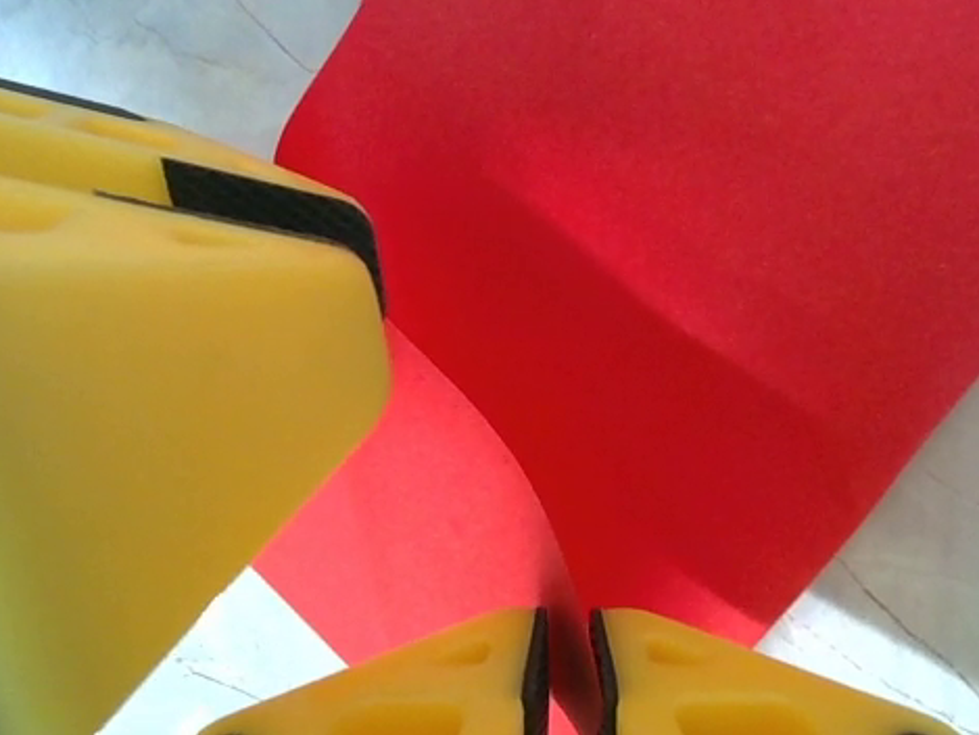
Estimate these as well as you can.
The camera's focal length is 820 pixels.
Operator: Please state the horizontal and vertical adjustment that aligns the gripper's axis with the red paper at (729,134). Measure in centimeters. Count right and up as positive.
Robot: 2, 5
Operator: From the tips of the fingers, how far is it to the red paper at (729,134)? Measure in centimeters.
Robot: 6
